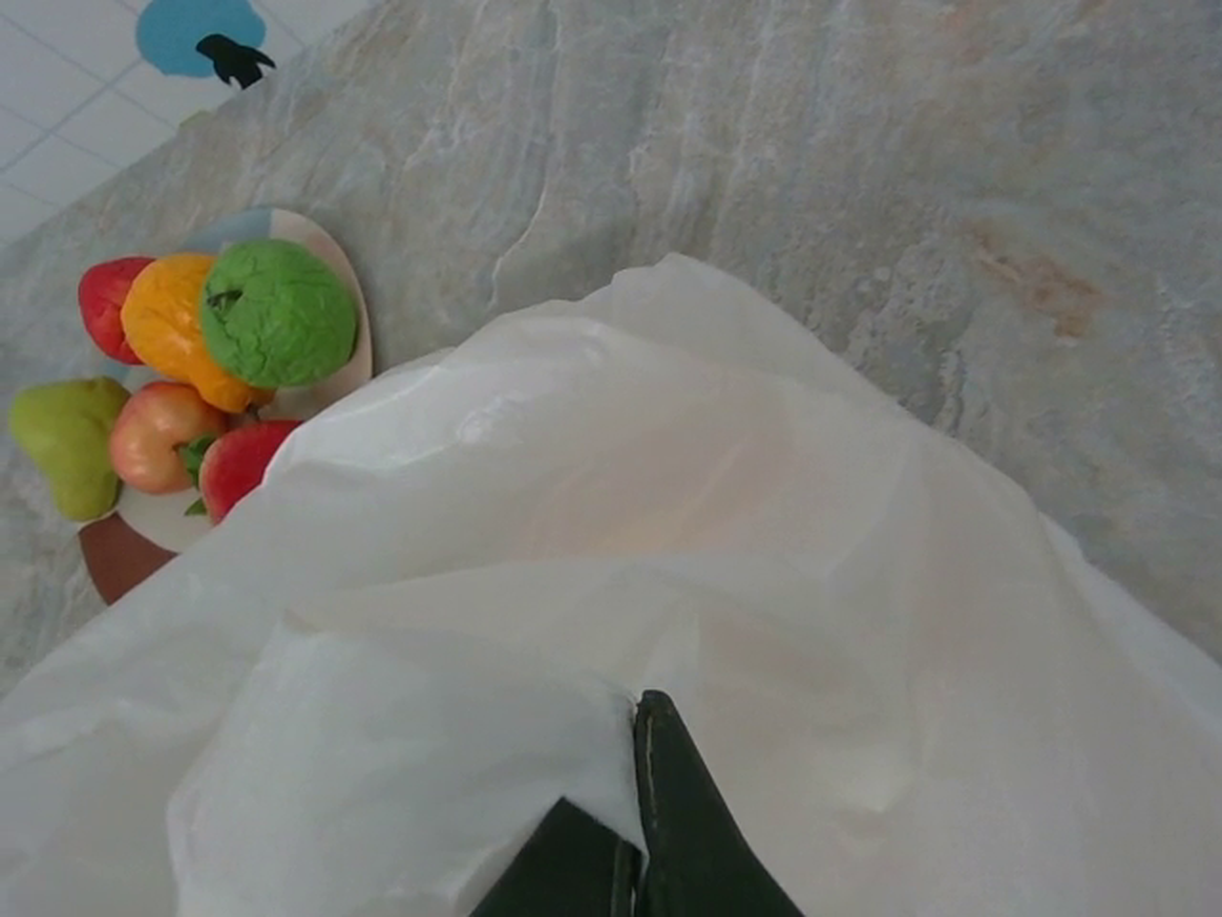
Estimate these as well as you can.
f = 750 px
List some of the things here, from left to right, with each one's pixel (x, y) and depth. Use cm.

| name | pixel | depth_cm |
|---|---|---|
| green toy pear | [63, 426] | 40.3 |
| red toy fruit | [102, 291] | 40.1 |
| orange toy pumpkin | [159, 312] | 36.7 |
| round patterned plate | [163, 520] | 43.1 |
| red toy fruit | [235, 463] | 33.7 |
| green toy pear | [273, 314] | 33.4 |

